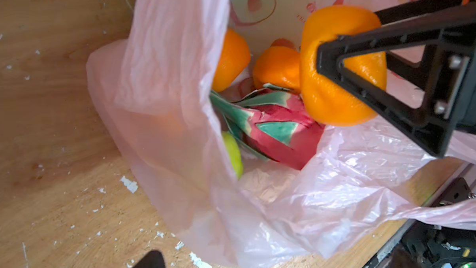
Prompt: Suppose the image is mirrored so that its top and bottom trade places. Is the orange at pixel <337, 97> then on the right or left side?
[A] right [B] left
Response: A

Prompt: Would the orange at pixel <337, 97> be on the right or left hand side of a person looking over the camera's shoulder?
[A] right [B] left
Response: A

